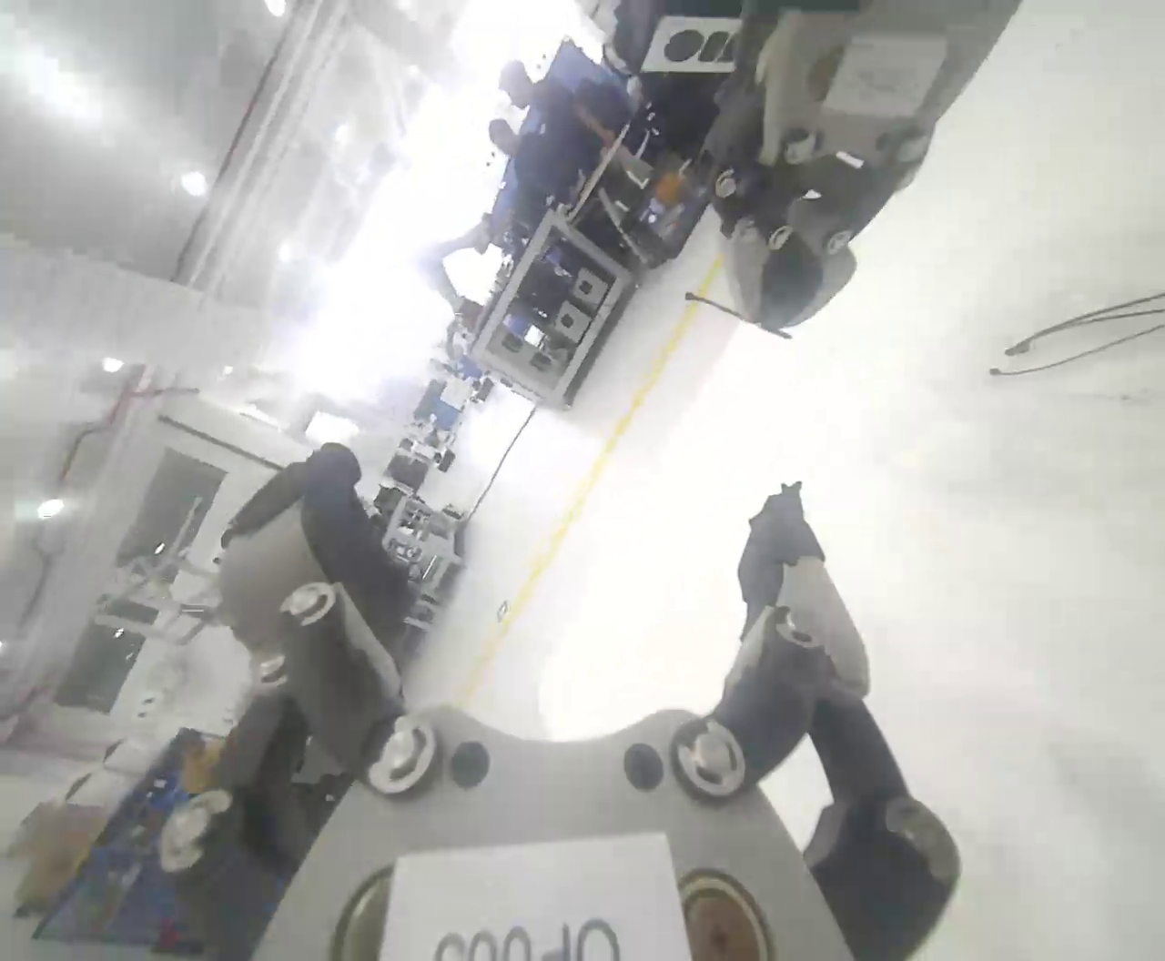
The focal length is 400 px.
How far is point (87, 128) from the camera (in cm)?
334.0
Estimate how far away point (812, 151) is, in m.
0.143
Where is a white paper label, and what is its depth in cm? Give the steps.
Position in the image: (604, 899)
Opposite edges: (390, 897), (678, 897)
Size in pixels = 678 - 390 = 288 px
True size ≈ 3.3 cm
Distance = focal length × true size / size in pixels = 400 × 3.3 / 288 = 4.6 cm
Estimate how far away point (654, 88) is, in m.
2.914
